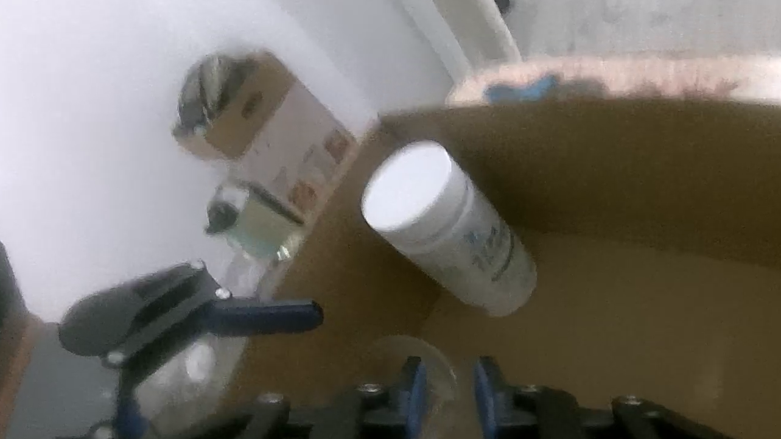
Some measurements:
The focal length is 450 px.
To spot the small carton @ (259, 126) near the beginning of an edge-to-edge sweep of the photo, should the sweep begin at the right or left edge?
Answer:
left
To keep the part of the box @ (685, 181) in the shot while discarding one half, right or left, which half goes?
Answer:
left
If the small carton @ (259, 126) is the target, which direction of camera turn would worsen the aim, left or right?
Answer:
right
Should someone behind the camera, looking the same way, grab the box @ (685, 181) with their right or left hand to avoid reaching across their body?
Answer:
right
